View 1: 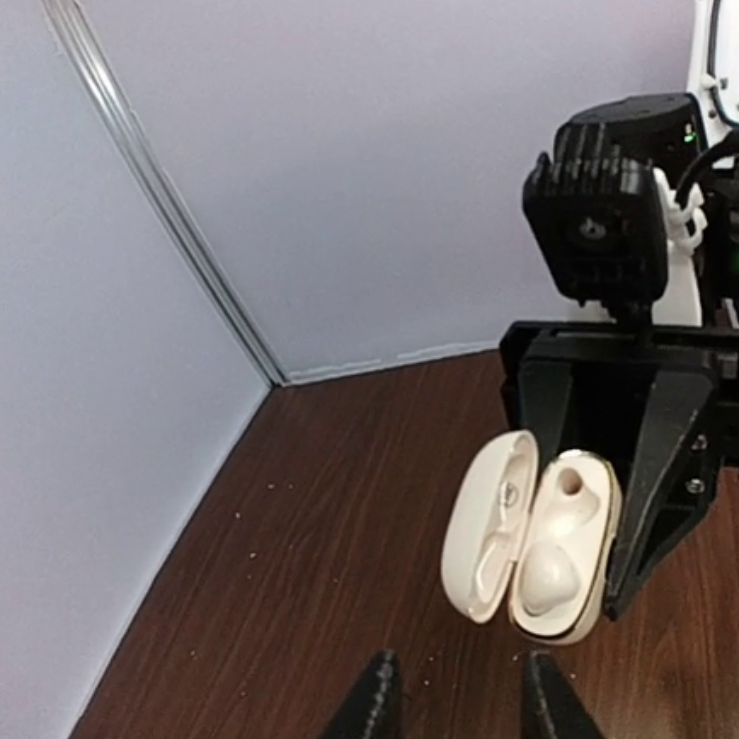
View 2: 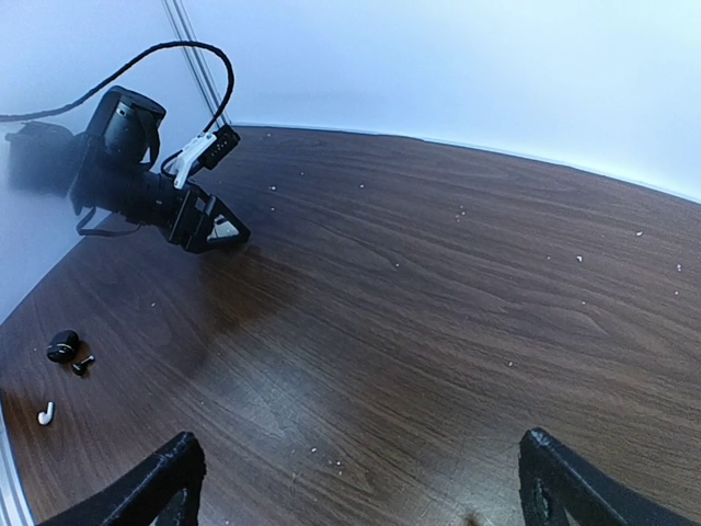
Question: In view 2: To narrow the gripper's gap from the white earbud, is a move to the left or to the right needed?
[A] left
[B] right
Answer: A

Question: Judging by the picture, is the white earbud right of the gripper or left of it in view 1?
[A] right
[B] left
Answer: A

